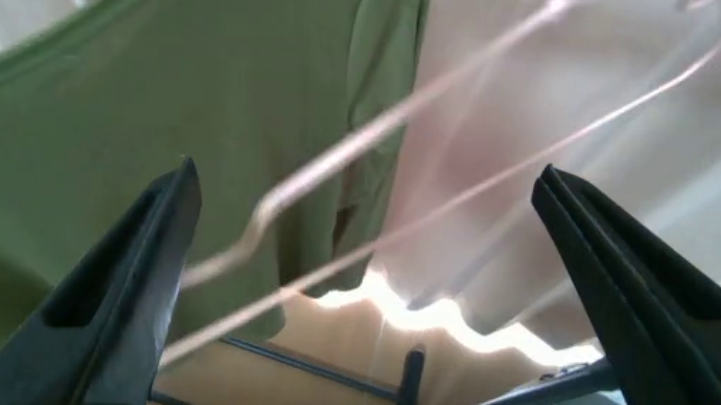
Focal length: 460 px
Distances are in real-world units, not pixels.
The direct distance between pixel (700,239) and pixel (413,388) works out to 656 millimetres.
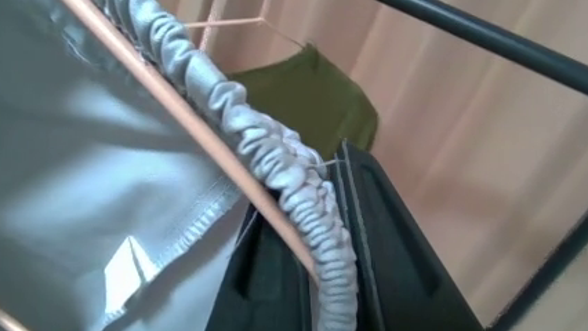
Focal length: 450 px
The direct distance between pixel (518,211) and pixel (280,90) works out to 406 millimetres.
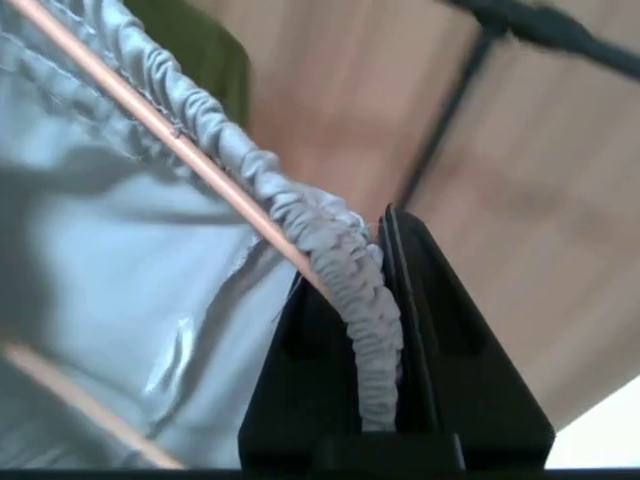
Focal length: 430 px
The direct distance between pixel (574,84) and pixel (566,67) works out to 31 millimetres.
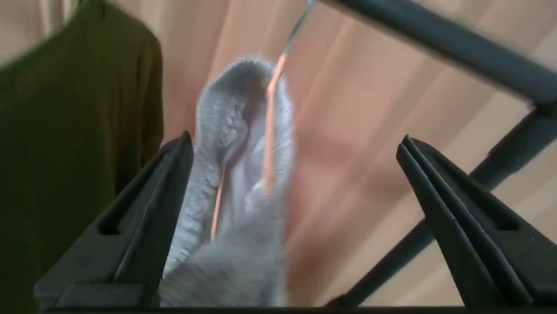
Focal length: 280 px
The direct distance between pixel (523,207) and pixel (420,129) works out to 293 millimetres.
